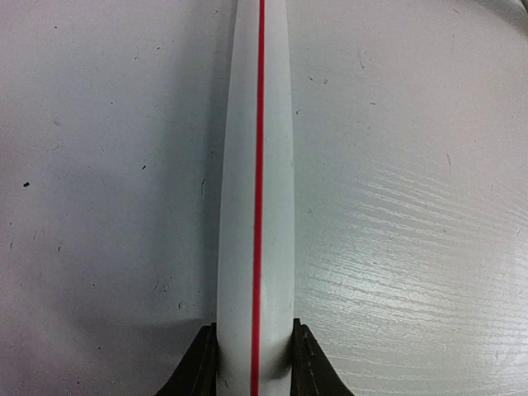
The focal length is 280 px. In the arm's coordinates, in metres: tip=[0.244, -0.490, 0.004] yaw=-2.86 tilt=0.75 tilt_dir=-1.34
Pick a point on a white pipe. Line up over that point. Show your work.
White pipe: at (237, 276)
Going straight down, the gripper lands at: (257, 333)
Gap right in the picture ≈ -0.007 m
Gap up in the picture ≈ 0.022 m
Picture right, in the arm's axes = (cos(yaw), sin(yaw)) = (cos(-2.86), sin(-2.86)) = (-0.961, -0.278)
Picture up, in the arm's axes = (-sin(yaw), cos(yaw)) = (0.278, -0.961)
Move = gap right * picture right + gap up * picture up = -0.007 * (-0.961, -0.278) + 0.022 * (0.278, -0.961) = (0.013, -0.019) m
New position = tip + move = (0.244, -0.490) + (0.013, -0.019) = (0.257, -0.509) m
Length of the move = sqrt(0.013^2 + (-0.019)^2) = 0.023 m
Lined up before the move (within 0.02 m)? 0.023 >= 0.02, so no
